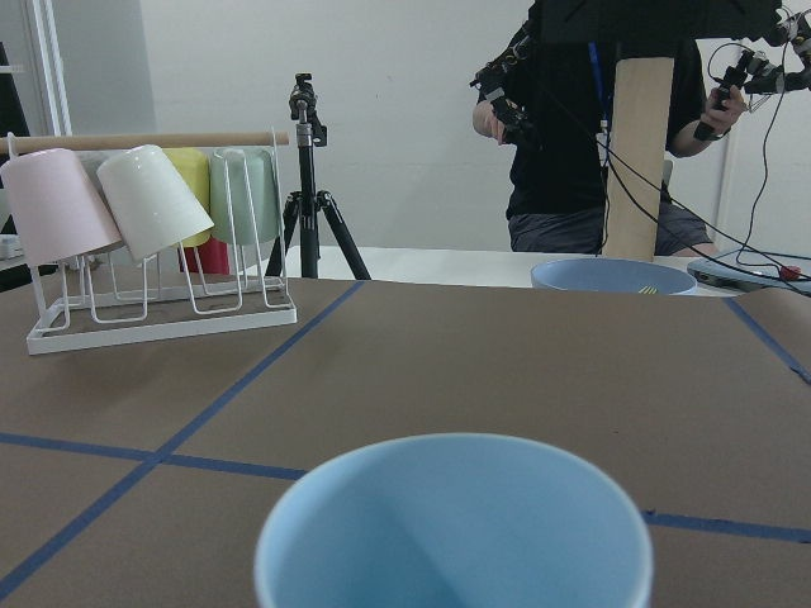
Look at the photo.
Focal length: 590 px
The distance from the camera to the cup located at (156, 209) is 0.491 m.
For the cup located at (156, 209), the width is 0.063 m.
